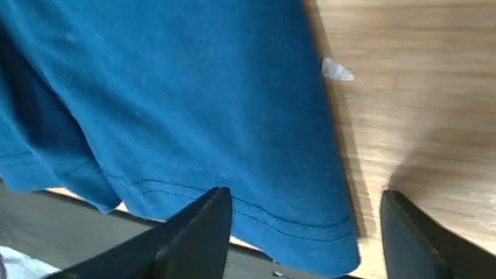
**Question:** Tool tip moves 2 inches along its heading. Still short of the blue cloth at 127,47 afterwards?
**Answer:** No.

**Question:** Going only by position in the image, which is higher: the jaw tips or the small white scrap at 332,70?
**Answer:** The small white scrap at 332,70.

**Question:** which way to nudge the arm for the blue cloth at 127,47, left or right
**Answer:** left

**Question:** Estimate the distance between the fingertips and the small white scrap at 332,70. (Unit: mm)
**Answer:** 44

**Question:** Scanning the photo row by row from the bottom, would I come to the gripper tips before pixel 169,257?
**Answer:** No.

